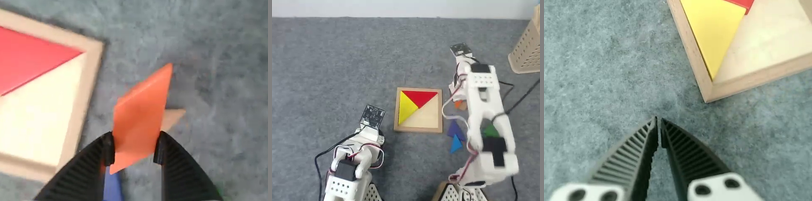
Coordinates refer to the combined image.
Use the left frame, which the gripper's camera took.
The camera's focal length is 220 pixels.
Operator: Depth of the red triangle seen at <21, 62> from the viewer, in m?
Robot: I'd say 0.148 m.
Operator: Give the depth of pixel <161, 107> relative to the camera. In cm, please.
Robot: 11.6 cm from the camera.
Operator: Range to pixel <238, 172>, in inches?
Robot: Depth: 7.2 in.
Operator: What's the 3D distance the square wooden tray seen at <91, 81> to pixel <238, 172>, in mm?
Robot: That's roughly 144 mm.
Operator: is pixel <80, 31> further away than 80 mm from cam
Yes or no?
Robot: Yes.
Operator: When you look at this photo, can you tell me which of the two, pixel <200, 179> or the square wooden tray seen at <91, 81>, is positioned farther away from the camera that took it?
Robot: The square wooden tray seen at <91, 81> is the farther one.
